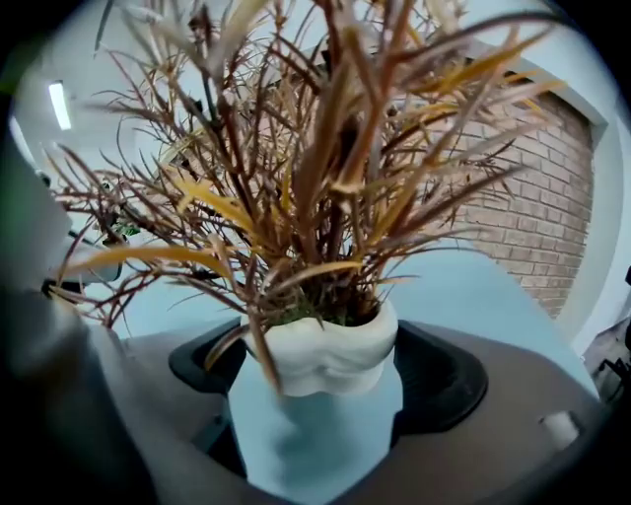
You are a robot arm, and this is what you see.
- range to the point at [430, 261] (centimeters): 26.2
- the point at [427, 293]/the point at [430, 271] farther from lens: point at [430, 271]
- est. distance the point at [430, 261] to the point at [430, 271] (centimeters): 4.6
